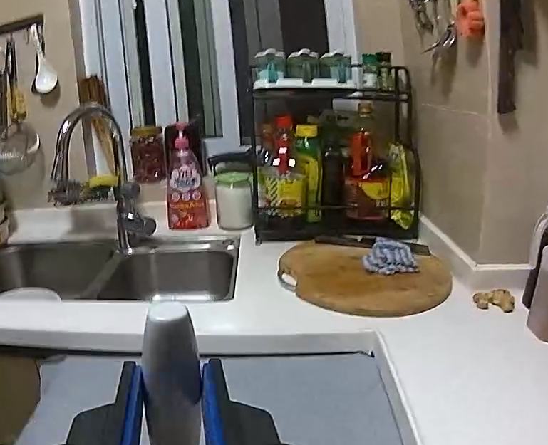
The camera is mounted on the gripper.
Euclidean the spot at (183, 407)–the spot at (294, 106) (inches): 40.8
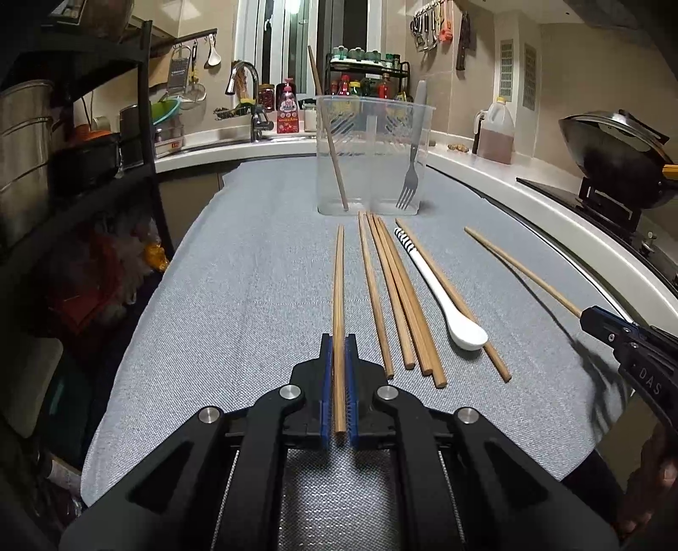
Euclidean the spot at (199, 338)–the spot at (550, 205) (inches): 18.4
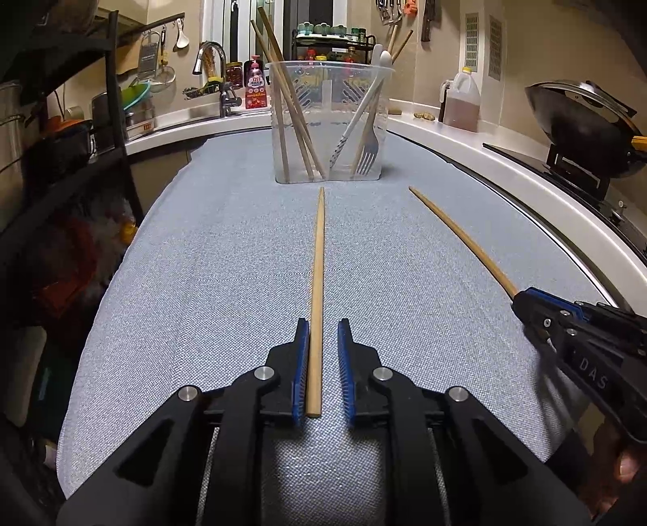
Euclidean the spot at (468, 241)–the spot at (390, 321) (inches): 5.0
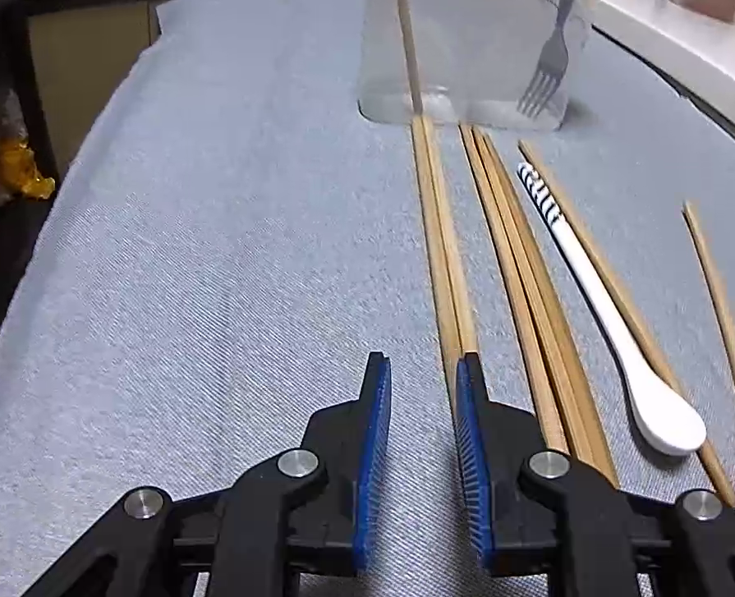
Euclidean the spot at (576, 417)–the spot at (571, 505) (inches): 3.8
